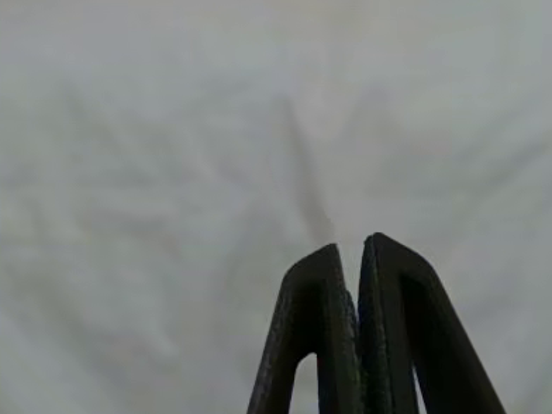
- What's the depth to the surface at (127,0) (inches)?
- approximately 24.9 in
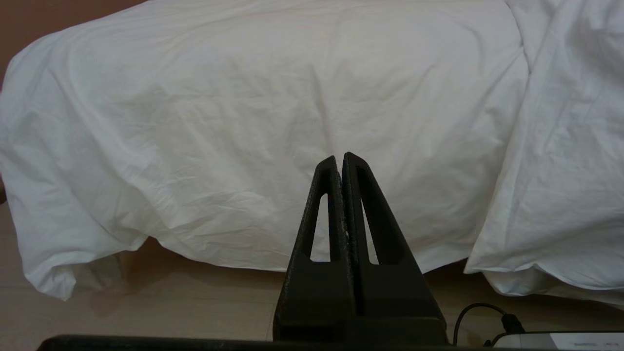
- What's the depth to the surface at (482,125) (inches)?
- approximately 18.3 in
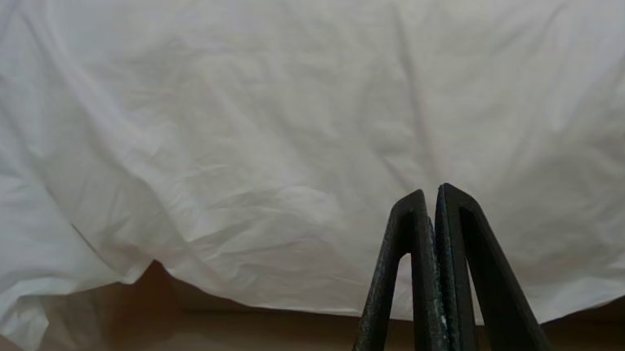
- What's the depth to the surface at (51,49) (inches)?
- approximately 28.0 in
